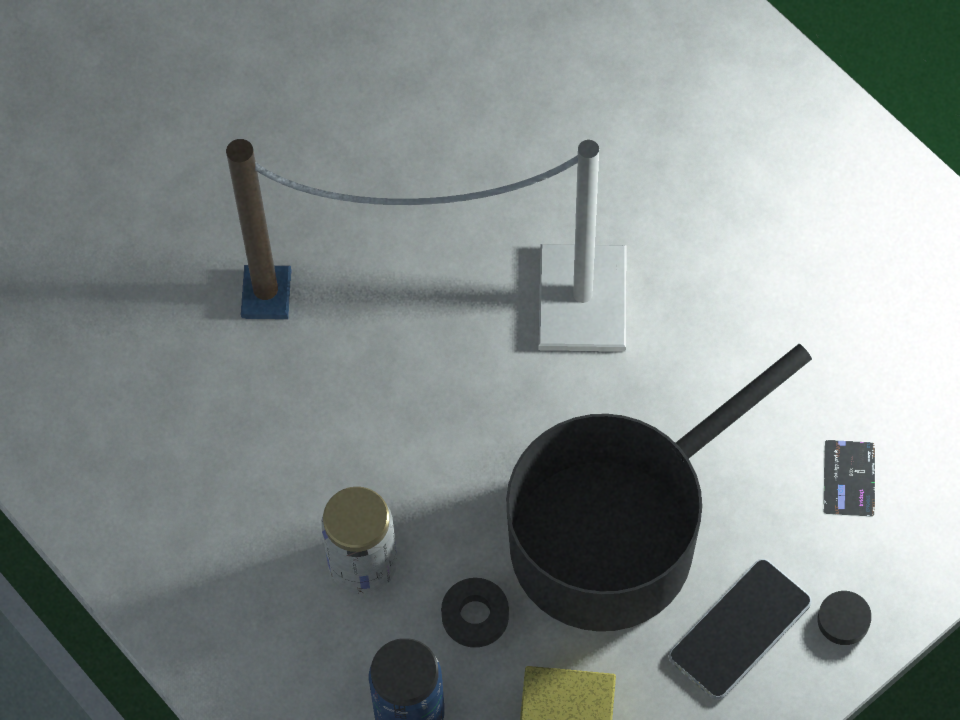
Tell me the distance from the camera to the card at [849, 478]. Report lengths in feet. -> 9.5
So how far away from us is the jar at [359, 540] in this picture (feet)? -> 9.0
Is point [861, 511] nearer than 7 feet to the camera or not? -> Nope
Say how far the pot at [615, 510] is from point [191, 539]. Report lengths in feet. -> 1.5
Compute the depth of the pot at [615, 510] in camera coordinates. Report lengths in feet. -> 9.5
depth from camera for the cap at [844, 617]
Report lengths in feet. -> 9.3
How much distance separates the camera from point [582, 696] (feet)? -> 9.1
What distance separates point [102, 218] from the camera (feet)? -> 10.0
